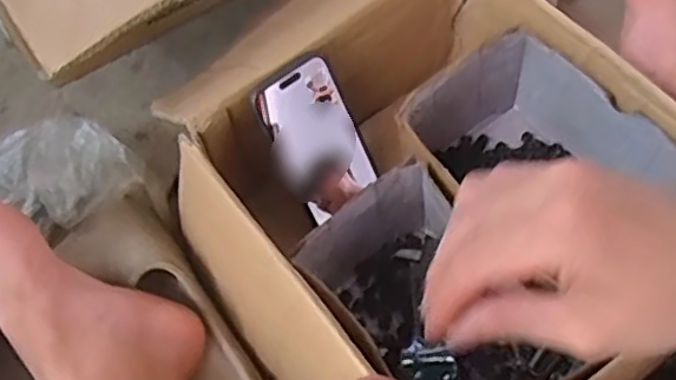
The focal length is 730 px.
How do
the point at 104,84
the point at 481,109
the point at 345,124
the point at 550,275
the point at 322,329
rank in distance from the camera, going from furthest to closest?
the point at 104,84, the point at 481,109, the point at 345,124, the point at 322,329, the point at 550,275

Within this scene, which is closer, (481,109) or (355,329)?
(355,329)

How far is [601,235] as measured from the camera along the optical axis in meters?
0.281

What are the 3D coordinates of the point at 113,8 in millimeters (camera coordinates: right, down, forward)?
(-178, -144, 584)

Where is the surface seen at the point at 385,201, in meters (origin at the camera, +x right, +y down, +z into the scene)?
(0.036, 0.009, 0.556)

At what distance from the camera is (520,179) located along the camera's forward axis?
311 mm

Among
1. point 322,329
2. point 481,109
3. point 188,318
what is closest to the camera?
point 322,329

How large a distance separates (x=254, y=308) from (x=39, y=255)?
151 mm

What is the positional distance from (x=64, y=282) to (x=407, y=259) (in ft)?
0.879

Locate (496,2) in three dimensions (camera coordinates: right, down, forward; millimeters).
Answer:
(136, -161, 630)

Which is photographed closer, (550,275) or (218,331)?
(550,275)

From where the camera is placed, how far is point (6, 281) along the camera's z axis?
0.488 meters

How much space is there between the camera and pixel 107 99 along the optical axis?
2.401 ft

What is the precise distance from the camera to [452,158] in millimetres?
650

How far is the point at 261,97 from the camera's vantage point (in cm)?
55.4

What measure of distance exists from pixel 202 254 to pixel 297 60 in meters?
0.169

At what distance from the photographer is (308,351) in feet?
1.568

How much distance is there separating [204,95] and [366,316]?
0.713 ft

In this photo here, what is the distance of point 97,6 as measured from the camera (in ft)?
1.939

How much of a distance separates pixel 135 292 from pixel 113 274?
31 mm

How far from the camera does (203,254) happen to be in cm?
57.9

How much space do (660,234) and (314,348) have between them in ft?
0.814

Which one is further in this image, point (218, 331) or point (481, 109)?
point (481, 109)
